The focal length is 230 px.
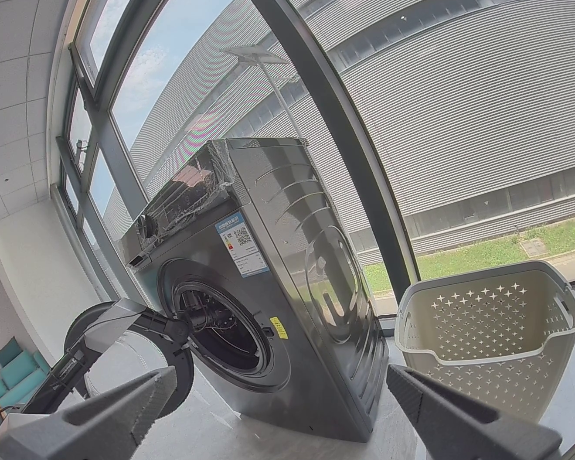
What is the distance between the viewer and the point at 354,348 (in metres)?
0.520

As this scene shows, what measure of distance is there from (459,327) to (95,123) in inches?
95.56

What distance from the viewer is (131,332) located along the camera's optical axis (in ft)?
1.874

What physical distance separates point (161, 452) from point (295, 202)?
1.199m

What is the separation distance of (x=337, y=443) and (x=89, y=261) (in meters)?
4.499

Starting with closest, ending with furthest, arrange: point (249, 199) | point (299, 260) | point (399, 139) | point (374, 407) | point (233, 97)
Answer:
point (249, 199)
point (299, 260)
point (374, 407)
point (399, 139)
point (233, 97)

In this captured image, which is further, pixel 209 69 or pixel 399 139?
pixel 209 69

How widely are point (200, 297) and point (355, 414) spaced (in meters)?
0.505

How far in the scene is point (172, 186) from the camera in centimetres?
42.1

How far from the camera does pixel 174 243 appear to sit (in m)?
0.478

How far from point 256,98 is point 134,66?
1.084 m

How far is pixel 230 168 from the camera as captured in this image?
359 mm

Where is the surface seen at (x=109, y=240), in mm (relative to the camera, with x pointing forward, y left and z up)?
(2309, 2154, -84)

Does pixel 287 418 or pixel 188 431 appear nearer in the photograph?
pixel 287 418

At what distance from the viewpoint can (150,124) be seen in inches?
49.65

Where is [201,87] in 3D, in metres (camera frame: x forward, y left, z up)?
(0.973, 0.405, 0.700)

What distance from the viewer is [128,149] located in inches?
58.25

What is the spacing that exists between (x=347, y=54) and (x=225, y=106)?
1.856 feet

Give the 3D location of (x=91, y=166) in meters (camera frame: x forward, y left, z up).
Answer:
(1.903, 2.056, 0.728)

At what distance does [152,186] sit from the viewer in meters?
1.460

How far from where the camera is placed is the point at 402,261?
2.140ft

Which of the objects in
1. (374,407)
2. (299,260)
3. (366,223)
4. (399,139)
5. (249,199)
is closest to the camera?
(249,199)

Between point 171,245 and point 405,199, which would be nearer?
point 171,245
